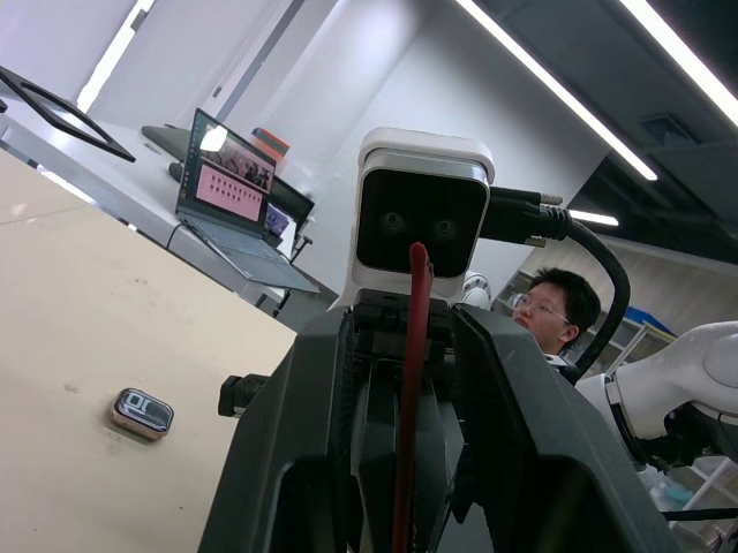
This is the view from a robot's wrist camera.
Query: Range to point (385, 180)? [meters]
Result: Roughly 0.142 m.
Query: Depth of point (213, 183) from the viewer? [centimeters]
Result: Maybe 103.1 cm.
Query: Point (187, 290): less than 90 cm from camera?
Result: Yes
